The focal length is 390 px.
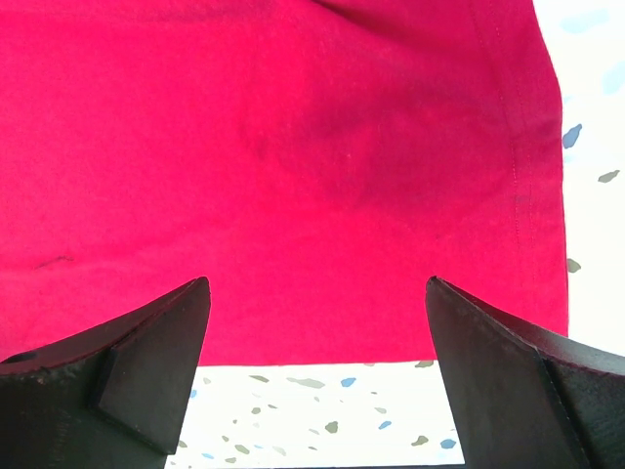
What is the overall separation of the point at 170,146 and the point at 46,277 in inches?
6.66

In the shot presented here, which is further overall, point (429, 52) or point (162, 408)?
point (429, 52)

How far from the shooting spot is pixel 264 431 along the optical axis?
35.2cm

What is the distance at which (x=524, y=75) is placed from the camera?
16.0cm

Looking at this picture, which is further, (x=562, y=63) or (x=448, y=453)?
(x=448, y=453)

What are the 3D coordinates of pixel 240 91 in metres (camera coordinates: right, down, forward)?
(-0.039, -0.072, 0.186)

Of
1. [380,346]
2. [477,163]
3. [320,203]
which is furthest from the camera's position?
[380,346]

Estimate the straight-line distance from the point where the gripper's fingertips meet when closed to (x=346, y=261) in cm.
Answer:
8.2

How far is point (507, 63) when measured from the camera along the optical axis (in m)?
0.159

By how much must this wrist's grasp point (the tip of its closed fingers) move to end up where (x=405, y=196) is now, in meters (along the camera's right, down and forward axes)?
(0.046, -0.041, 0.051)

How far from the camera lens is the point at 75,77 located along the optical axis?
0.645 feet

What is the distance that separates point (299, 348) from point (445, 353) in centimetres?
16.9

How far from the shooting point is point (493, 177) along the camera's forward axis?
0.613ft

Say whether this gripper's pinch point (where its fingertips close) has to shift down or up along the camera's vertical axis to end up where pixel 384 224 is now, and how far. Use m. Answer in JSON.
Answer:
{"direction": "up", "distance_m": 0.027}

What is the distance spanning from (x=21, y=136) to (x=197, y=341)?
18.5 cm

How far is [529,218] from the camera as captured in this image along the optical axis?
194mm

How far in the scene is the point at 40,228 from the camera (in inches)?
10.28

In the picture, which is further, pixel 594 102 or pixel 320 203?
pixel 320 203

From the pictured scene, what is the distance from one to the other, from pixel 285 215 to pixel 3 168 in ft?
0.600

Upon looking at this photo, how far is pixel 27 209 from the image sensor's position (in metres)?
0.253

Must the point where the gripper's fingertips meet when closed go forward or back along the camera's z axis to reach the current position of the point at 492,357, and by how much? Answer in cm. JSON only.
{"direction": "back", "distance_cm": 5.7}

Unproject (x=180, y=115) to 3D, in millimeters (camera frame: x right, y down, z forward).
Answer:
(-73, -65, 198)

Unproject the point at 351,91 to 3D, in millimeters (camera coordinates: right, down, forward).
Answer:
(14, -69, 176)

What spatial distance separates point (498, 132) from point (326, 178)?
85 millimetres

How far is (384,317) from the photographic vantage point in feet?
0.817

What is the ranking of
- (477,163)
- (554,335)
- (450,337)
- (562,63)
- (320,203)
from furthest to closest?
(320,203) > (477,163) > (562,63) > (450,337) > (554,335)

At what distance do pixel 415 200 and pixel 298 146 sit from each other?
6.7 cm
